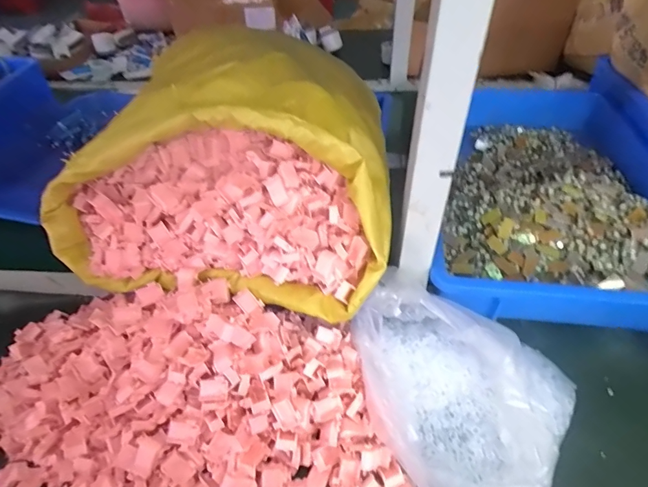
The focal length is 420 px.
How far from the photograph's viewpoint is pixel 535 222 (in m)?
0.603

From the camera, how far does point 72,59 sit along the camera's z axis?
123.4cm

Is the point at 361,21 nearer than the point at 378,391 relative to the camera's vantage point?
No

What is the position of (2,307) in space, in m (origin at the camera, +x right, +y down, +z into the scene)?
(-0.462, 0.093, 0.599)

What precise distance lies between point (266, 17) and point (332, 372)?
41.49 inches

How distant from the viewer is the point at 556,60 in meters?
1.082

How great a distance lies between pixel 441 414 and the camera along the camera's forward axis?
18.36 inches

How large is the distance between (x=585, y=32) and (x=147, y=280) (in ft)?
3.602

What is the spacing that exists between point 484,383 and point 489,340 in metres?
0.073

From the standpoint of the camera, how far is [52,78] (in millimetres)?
1241

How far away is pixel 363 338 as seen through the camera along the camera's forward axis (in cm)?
49.1

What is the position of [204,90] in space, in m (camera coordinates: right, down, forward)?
(-0.143, -0.182, 0.498)

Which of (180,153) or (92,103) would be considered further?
(92,103)

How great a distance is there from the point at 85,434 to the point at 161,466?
0.098 m

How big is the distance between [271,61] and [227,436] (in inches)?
18.04

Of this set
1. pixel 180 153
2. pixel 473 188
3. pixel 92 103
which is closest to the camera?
pixel 180 153

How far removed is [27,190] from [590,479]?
3.493 ft

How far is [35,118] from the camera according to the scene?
93.1 centimetres

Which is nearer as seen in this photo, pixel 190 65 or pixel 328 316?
pixel 328 316

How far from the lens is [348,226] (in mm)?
492

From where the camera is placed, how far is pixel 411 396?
1.563 feet

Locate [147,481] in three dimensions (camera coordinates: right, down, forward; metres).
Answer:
(-0.179, 0.242, 0.424)

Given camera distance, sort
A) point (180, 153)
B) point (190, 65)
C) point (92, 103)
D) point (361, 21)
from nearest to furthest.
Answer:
point (180, 153)
point (190, 65)
point (92, 103)
point (361, 21)
